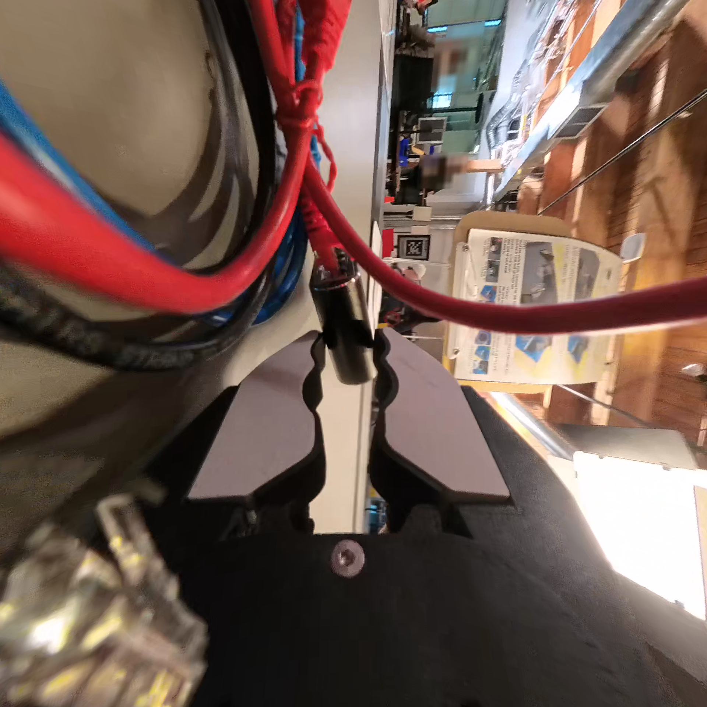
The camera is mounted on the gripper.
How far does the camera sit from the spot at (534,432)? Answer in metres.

The camera is 3.81 m from the spot at (534,432).

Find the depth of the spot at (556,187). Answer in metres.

Around 4.88 m.

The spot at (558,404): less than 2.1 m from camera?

No.

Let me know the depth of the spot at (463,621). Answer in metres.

It's 0.04 m away.

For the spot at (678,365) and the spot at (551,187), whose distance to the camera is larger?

Looks like the spot at (551,187).

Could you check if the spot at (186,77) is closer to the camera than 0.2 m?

Yes.

